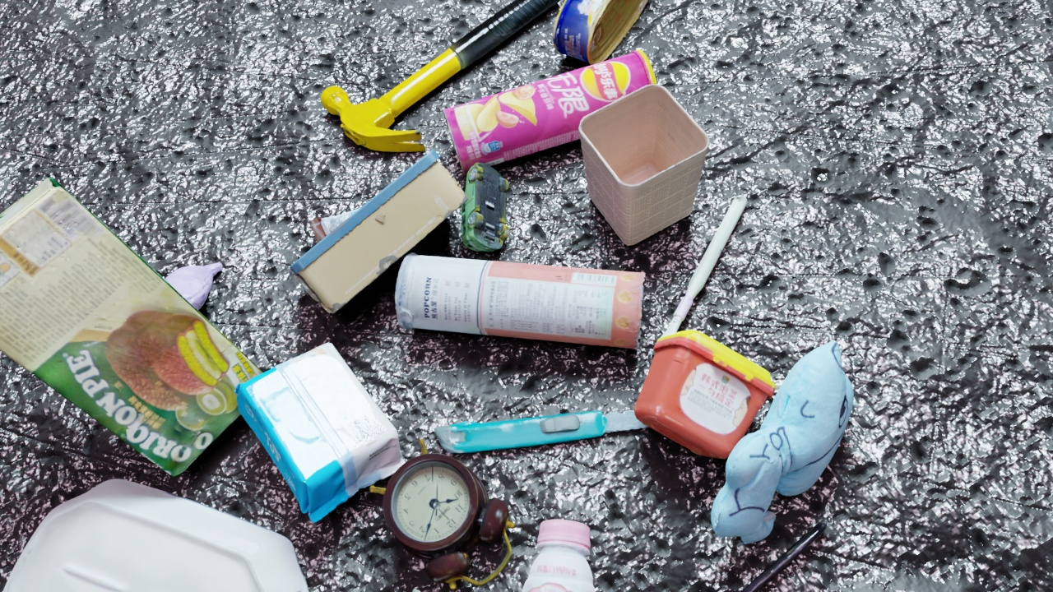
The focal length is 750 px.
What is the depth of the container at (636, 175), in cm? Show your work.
Edges: (611, 102), (675, 223)
Real size across the line of sight ≈ 12.7 cm
Apparent size = √((675 - 611)² + (223 - 102)²) = 137 px
Distance = focal length × real size / apparent size = 750 × 12.7 / 137 = 69.5 cm
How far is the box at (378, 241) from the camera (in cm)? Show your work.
Edges: (308, 292), (449, 174)
Real size across the line of sight ≈ 17.2 cm
Apparent size = √((449 - 308)² + (292 - 174)²) = 184 px
Distance = focal length × real size / apparent size = 750 × 17.2 / 184 = 70.1 cm
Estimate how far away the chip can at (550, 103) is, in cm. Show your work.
Edges: (453, 142), (656, 80)
Real size across the line of sight ≈ 21.6 cm
Apparent size = √((656 - 453)² + (142 - 80)²) = 212 px
Distance = focal length × real size / apparent size = 750 × 21.6 / 212 = 76.4 cm
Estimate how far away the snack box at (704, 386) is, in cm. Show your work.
Edges: (653, 347), (760, 408)
Real size across the line of sight ≈ 9.9 cm
Apparent size = √((760 - 653)² + (408 - 347)²) = 123 px
Distance = focal length × real size / apparent size = 750 × 9.9 / 123 = 60.4 cm
